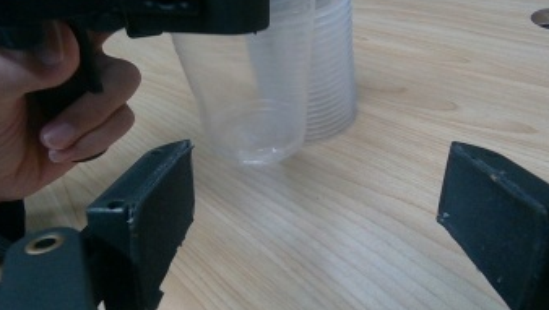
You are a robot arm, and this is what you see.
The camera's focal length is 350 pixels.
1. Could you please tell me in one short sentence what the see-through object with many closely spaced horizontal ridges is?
It is a stack of clear plastic cups.
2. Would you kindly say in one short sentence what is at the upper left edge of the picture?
It is a person's hand.
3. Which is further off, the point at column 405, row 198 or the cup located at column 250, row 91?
The point at column 405, row 198
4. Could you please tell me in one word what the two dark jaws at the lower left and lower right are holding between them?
Nothing
